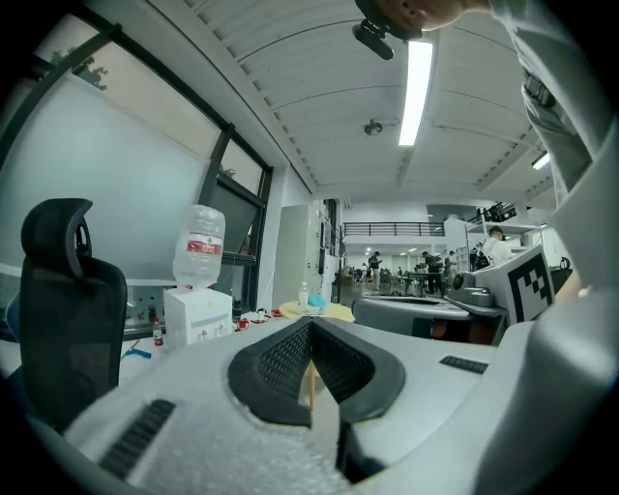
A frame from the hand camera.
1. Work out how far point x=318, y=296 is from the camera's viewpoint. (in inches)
51.0in
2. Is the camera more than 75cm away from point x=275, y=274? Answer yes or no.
yes
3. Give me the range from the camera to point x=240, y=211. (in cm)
177.4cm
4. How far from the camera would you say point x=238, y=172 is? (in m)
1.705m
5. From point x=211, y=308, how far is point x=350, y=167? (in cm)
291.2cm
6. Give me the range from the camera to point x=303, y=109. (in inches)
56.8in
